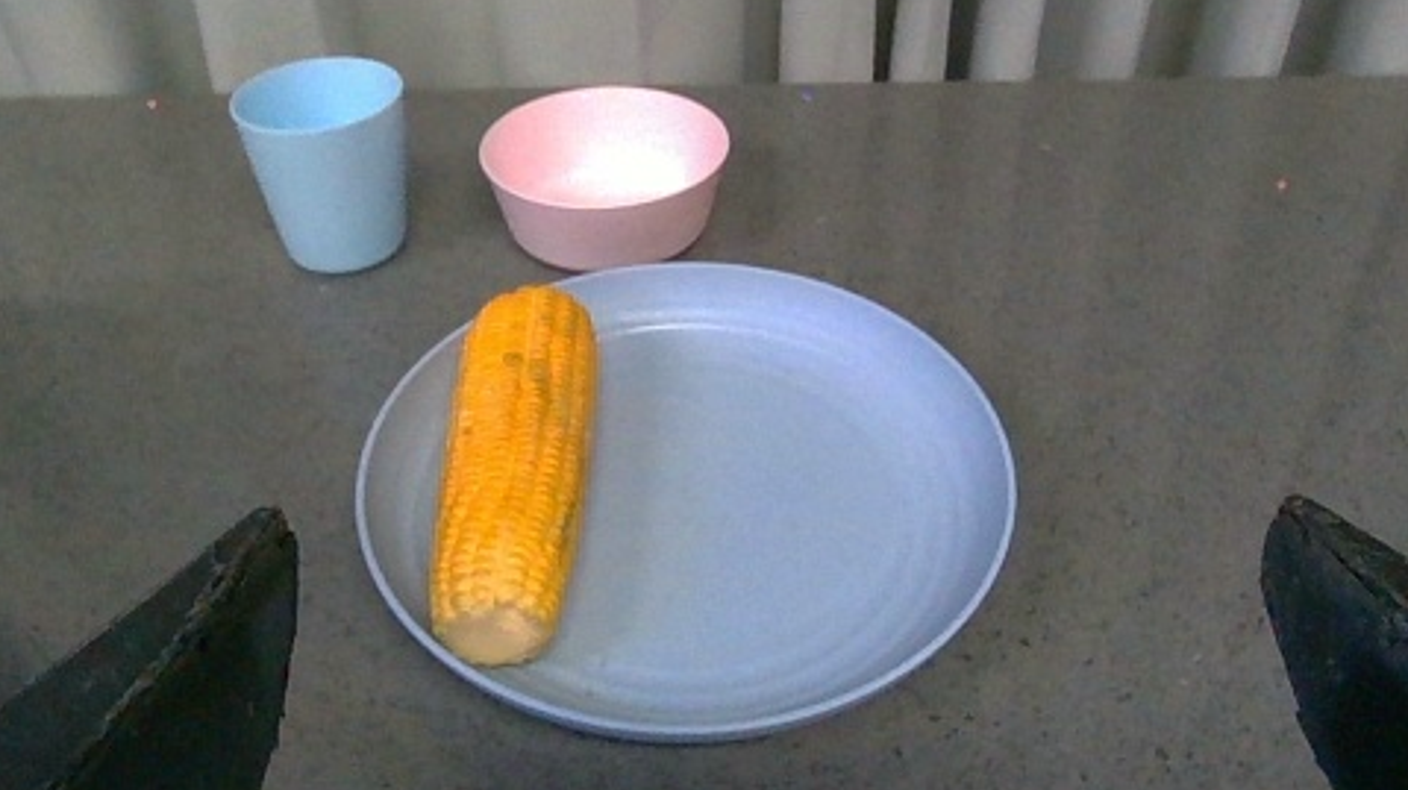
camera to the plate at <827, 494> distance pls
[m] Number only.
0.420
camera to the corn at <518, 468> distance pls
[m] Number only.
0.372
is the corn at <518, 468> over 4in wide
nope
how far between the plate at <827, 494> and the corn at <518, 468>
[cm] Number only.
11.6
